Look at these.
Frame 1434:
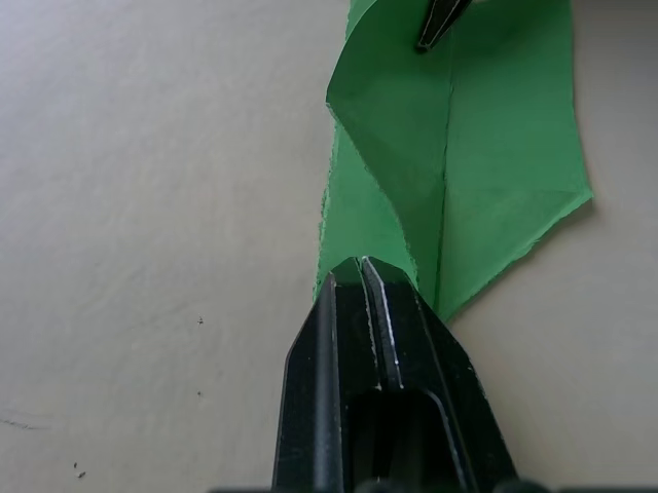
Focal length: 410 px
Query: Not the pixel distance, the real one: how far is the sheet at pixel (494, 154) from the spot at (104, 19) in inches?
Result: 6
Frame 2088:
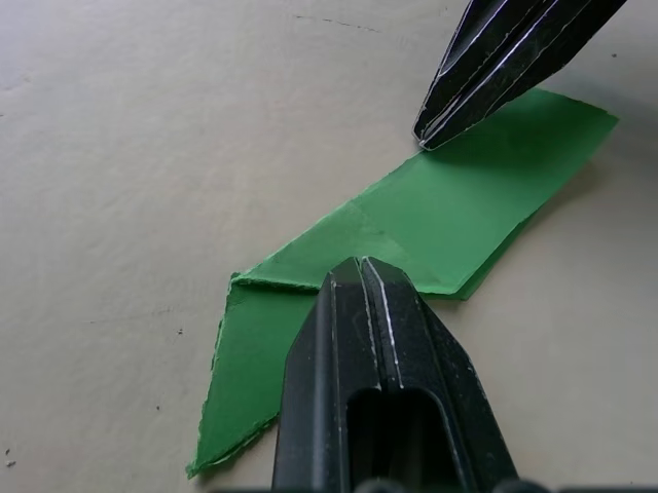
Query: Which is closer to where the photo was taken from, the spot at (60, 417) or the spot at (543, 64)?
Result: spot at (60, 417)
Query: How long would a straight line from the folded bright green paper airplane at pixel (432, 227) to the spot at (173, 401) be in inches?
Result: 3
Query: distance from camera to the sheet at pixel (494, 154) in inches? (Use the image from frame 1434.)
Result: 5
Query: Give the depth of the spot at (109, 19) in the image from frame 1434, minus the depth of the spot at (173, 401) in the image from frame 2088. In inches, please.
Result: 2
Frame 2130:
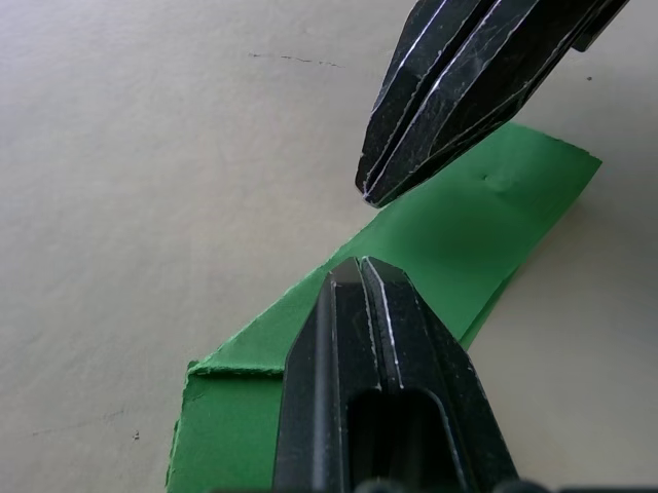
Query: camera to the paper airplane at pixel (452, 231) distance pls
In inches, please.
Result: 5
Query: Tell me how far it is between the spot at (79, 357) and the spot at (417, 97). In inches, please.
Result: 4
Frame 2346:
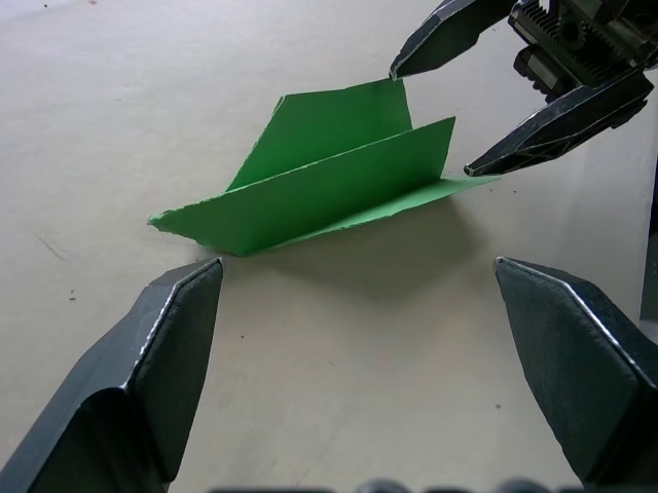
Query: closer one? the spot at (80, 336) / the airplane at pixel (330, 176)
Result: spot at (80, 336)
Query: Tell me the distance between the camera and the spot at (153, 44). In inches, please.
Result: 8
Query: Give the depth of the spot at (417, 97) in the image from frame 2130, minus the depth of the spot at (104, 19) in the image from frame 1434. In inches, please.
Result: -2
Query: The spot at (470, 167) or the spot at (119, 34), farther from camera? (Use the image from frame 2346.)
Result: spot at (119, 34)
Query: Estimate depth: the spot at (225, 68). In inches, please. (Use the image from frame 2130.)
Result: 5
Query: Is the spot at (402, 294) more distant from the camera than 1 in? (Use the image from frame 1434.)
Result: yes
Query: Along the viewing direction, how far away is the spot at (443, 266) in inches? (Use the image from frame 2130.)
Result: 4
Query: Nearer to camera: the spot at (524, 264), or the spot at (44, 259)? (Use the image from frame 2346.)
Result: spot at (524, 264)
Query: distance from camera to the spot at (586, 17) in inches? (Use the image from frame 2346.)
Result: 6
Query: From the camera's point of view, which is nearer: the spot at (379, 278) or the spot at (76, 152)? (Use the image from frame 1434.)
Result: spot at (379, 278)
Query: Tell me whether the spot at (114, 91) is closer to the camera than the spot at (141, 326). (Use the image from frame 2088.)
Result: no
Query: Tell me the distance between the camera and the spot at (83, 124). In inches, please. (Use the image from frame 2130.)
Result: 5
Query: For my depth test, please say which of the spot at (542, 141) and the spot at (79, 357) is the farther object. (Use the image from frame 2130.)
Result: spot at (542, 141)
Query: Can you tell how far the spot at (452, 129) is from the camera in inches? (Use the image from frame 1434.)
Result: 5
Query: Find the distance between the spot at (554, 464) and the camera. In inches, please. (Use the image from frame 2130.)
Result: 4
